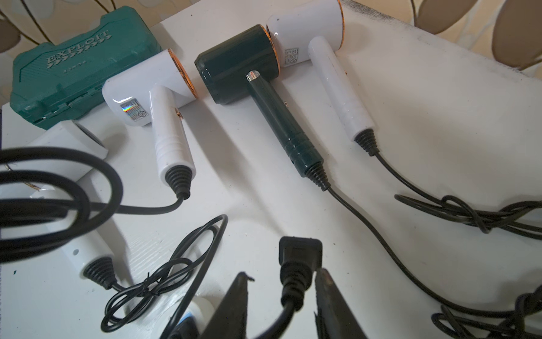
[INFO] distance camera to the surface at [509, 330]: 6.1 inches.
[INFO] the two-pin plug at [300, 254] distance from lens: 4.1 inches.
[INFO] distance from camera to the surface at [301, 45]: 12.0 inches.
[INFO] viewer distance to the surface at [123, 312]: 8.6 inches.
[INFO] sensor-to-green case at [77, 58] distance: 15.1 inches.
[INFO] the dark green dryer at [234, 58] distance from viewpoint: 10.9 inches.
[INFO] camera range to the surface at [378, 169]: 9.5 inches.
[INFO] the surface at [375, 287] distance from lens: 7.6 inches.
